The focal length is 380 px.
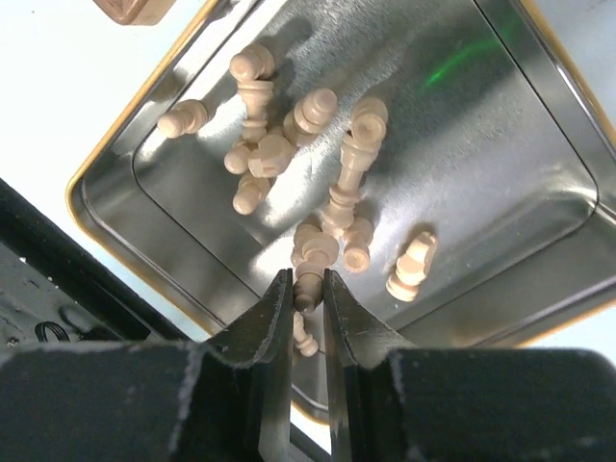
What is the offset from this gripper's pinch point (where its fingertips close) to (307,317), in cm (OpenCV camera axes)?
(-0.2, 3.6, 8.6)

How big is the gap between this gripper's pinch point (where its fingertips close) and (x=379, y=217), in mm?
68

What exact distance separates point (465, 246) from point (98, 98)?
209 millimetres

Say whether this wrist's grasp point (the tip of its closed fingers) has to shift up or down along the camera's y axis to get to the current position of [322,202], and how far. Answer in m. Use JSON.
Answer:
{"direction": "up", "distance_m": 0.033}

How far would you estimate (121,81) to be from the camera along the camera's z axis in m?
0.190

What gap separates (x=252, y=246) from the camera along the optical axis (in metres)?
0.220

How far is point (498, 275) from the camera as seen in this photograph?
0.203 meters

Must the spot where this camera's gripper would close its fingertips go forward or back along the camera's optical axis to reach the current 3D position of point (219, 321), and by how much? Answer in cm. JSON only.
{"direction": "forward", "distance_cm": 4.5}

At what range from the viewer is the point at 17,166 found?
222 mm

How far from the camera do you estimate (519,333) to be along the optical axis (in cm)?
16.7

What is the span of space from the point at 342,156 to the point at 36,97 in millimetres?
169

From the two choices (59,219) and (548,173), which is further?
(59,219)

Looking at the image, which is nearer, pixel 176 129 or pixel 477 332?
pixel 176 129

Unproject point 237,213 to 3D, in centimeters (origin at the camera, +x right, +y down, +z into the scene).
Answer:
(-4.2, -1.1, 21.1)

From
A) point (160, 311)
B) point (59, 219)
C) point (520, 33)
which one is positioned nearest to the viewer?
point (520, 33)

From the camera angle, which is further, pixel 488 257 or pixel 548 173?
pixel 488 257

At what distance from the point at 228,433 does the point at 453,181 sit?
16.7 centimetres

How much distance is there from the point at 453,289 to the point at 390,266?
0.038m

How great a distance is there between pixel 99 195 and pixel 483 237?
0.192 metres

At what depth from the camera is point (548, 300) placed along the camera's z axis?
16.8 cm

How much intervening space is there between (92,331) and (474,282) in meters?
0.266

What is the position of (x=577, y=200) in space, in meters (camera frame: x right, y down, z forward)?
(0.129, -0.016, 0.180)

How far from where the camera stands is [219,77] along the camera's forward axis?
179 mm

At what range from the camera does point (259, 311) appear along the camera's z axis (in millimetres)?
98

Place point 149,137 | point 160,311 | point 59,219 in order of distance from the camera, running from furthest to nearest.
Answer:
point 160,311 > point 59,219 > point 149,137

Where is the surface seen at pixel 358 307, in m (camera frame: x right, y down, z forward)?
(0.012, 0.020, 0.102)

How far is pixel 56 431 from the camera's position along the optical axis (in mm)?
30
